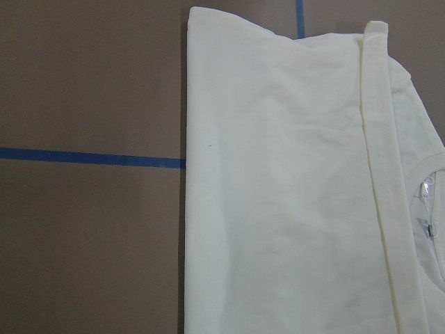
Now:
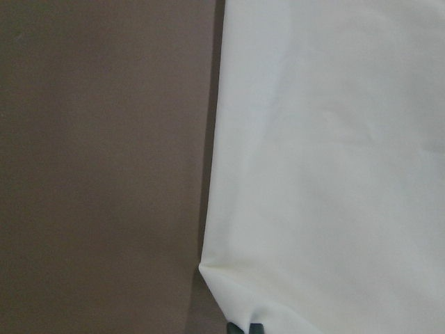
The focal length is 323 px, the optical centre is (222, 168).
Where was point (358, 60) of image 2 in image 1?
[275, 277]
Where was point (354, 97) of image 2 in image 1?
[276, 305]
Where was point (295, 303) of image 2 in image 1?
out of view
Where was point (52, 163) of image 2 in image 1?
out of view
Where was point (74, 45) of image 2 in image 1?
[82, 312]
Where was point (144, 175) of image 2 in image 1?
out of view
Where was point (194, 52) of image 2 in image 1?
[165, 297]
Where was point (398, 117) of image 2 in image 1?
[306, 313]
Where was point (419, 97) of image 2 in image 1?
[318, 294]
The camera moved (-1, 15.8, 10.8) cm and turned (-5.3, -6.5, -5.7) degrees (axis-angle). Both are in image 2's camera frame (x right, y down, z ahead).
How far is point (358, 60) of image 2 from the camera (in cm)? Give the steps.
Same point in image 1: (275, 277)
Lens distortion: small
With the camera's turn undone = (275, 277) rotated by (5.3, 6.5, 5.7) degrees = (302, 253)
Parallax in y = 253 - 60 = 193 px
Pixels from centre = 253 - 168 = 85 px
Depth = (focal length · move down - pixels from centre · move ahead) / parallax = (323 · 15.8 - 85 · 10.8) / 193 = (5103.4 - 918) / 193 = 4185.4 / 193 = 21.7 cm
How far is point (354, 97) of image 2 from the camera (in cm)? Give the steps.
Same point in image 1: (276, 305)
Lens distortion: small
With the camera's turn undone = (276, 305) rotated by (5.3, 6.5, 5.7) degrees = (300, 280)
Parallax in y = 280 - 97 = 183 px
Pixels from centre = 280 - 168 = 112 px
Depth = (focal length · move down - pixels from centre · move ahead) / parallax = (323 · 15.8 - 112 · 10.8) / 183 = (5103.4 - 1209.6) / 183 = 3893.8 / 183 = 21.3 cm
